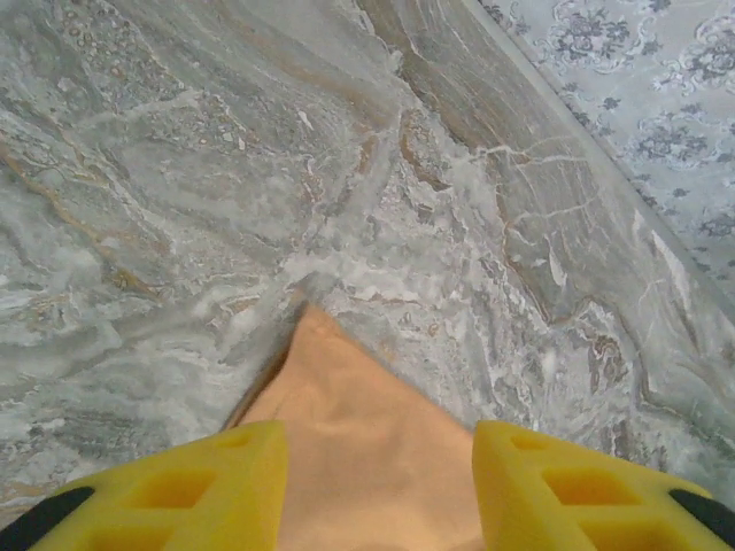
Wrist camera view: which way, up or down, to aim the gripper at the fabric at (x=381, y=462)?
down

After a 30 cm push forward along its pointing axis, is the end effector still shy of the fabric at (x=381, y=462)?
no

